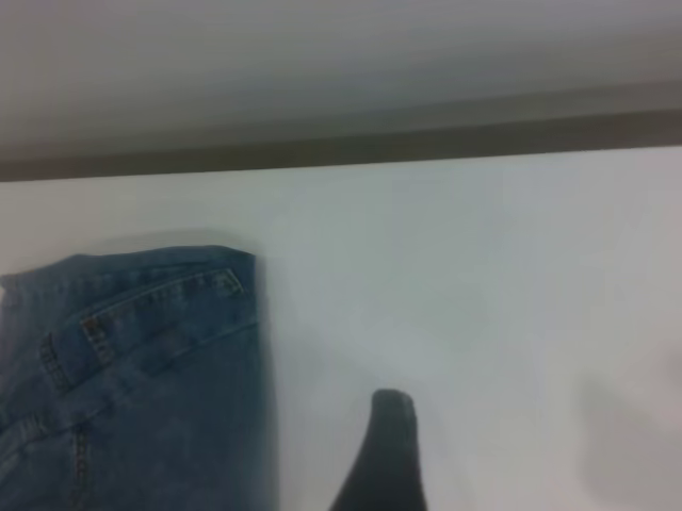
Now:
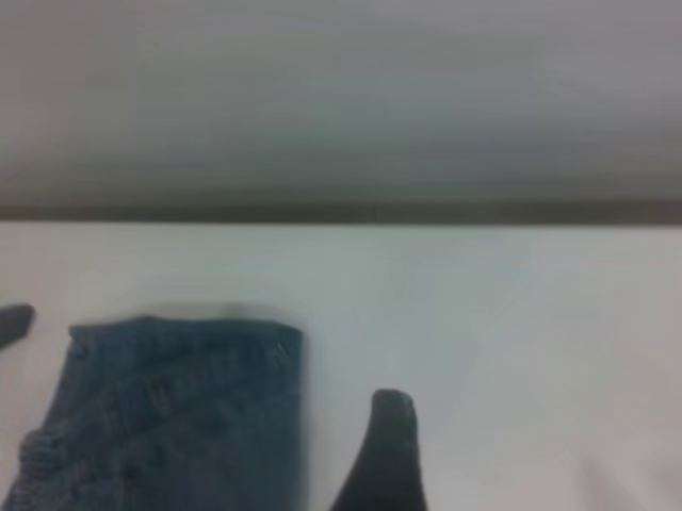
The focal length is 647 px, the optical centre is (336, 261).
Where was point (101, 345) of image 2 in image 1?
[31, 290]
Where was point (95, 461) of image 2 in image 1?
[40, 417]
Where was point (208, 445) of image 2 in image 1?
[158, 389]
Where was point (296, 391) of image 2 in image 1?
[250, 319]
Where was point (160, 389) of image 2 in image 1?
[99, 332]
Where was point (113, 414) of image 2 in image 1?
[53, 365]
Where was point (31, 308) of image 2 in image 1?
out of view
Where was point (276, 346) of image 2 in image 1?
[222, 271]
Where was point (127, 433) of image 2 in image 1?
[70, 384]
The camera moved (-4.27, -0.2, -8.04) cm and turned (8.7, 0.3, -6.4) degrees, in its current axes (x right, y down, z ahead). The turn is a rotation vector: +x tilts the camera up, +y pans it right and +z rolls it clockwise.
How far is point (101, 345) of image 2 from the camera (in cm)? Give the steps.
Same point in image 1: (31, 290)
Lens distortion: small
Without the rotation = (31, 290) rotated by (-8.7, -0.3, 6.4) degrees = (15, 355)
Disparity in x = 15 - 101 = -86 px
Pixels from centre = 15 - 336 = -321 px
Depth = (focal length * move right - pixels from centre * move ahead) / disparity = (647 * (-4.27) - (-321) * (-8.04)) / (-86) = (-2762.69 - 2580.84) / (-86) = -5343.53 / (-86) = 62.1 cm
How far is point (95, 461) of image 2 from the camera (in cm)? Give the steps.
Same point in image 1: (40, 417)
Lens distortion: small
Without the rotation = (40, 417) rotated by (-8.7, -0.3, 6.4) degrees = (0, 489)
Disparity in x = 0 - 95 = -95 px
Pixels from centre = 0 - 336 = -336 px
Depth = (focal length * move right - pixels from centre * move ahead) / disparity = (647 * (-4.27) - (-336) * (-8.04)) / (-95) = (-2762.69 - 2701.44) / (-95) = -5464.13 / (-95) = 57.5 cm
